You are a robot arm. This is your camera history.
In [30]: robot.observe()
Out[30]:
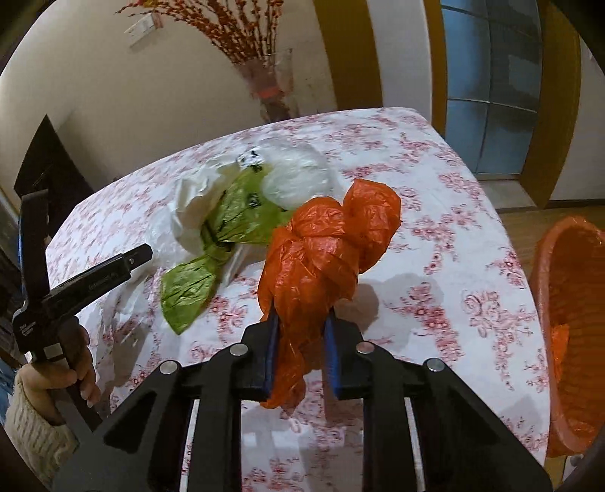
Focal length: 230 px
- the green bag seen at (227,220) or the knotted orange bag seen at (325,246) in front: The knotted orange bag.
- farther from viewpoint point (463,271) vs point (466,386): Point (463,271).
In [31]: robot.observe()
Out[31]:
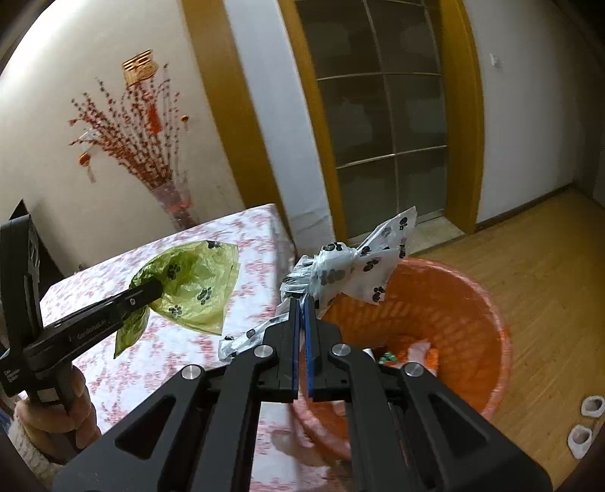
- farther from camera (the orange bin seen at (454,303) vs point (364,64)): Point (364,64).
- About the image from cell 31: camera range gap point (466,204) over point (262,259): 865 mm.
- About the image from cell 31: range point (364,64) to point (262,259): 1202 mm.
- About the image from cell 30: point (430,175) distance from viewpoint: 222 mm.
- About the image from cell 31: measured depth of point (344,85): 1007 mm.
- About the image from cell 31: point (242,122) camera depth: 782 mm.
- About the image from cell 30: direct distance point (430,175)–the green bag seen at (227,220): 214 mm.
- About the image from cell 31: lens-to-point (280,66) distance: 687 mm.
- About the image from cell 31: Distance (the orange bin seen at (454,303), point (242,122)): 870 mm.
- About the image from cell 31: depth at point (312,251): 1189 mm.
